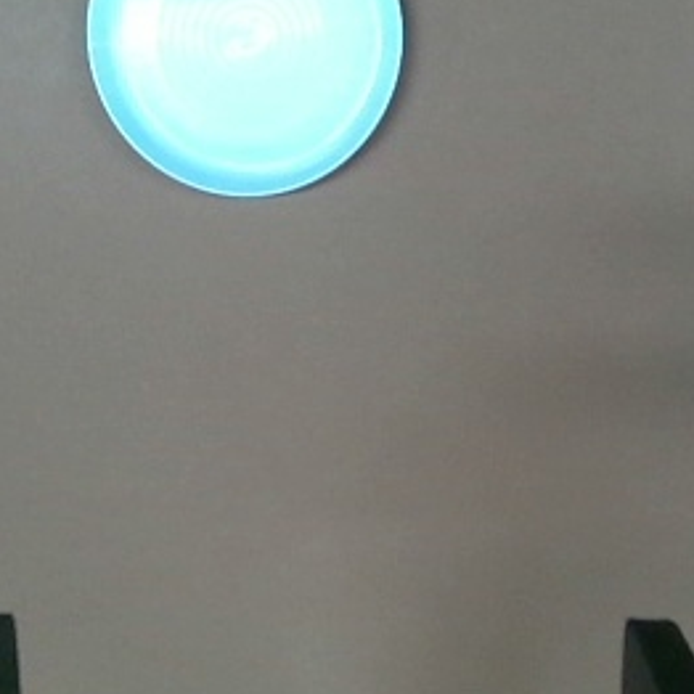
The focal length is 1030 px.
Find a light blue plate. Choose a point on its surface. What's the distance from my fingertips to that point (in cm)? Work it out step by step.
Where the fingertips would meet: pixel (320, 677), depth: about 16.4 cm
Light blue plate: pixel (245, 6), depth: about 60.3 cm
Forward = object depth - fingertip depth = 60.3 - 16.4 = 43.9 cm
Right of the fingertips: about -7.2 cm
Down from the fingertips: about -22.9 cm
Straight-line distance = sqrt(forward^2 + right^2 + down^2) = sqrt(43.9^2 + (-7.2)^2 + (-22.9)^2) = 50.0 cm
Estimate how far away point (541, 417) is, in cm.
65.3
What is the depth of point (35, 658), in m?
0.70
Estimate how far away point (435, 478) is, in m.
0.66
